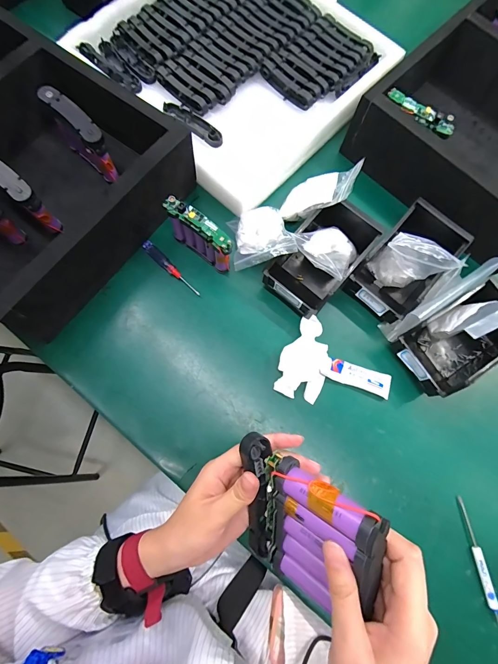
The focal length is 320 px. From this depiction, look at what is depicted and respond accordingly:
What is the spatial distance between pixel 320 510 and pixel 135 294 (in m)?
0.42

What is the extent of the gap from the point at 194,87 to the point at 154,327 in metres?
0.43

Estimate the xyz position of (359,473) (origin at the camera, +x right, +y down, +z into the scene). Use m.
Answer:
(0.161, 0.206, 0.471)

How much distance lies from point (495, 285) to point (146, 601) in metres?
0.59

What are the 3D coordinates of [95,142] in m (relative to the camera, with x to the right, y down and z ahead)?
(-0.216, -0.267, 0.457)

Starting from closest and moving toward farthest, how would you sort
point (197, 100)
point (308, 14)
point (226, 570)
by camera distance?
point (226, 570) < point (197, 100) < point (308, 14)

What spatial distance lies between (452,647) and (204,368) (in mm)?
492

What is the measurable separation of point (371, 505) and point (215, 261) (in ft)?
1.41

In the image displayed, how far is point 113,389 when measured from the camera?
480mm

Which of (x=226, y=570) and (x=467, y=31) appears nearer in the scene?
(x=226, y=570)

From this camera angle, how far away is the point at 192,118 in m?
0.59

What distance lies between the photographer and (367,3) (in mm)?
857

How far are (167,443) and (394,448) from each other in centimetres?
33.8

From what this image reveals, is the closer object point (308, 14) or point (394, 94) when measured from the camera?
point (394, 94)

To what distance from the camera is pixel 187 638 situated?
0.877 feet

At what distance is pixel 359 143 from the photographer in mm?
574

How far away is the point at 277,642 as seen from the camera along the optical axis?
40.1 cm

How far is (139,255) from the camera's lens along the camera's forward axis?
533 millimetres

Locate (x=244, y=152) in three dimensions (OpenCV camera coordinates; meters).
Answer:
(-0.008, -0.326, 0.587)

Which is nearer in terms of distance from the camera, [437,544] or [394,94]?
[437,544]

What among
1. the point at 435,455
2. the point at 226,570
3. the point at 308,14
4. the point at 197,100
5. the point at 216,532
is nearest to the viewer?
the point at 216,532

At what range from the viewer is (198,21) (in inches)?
24.32

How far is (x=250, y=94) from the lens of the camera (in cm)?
61.1
